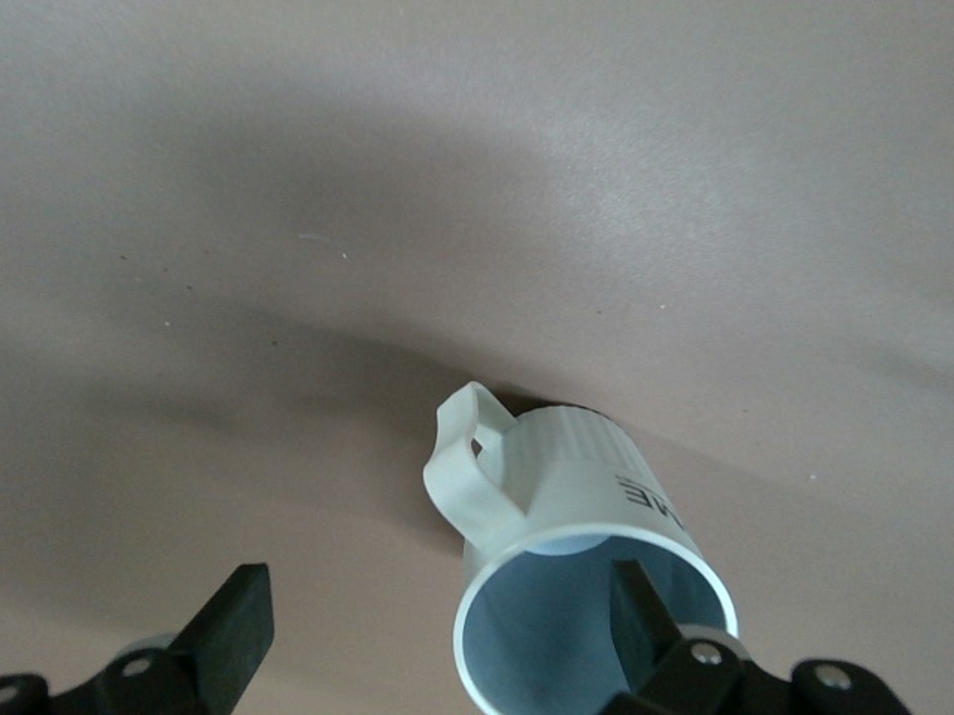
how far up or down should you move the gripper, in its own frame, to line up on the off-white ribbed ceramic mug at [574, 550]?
Move 1.4 inches down.
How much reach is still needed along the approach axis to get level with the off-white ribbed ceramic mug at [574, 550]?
Something like 3.4 inches.
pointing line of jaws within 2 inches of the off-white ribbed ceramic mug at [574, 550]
No.
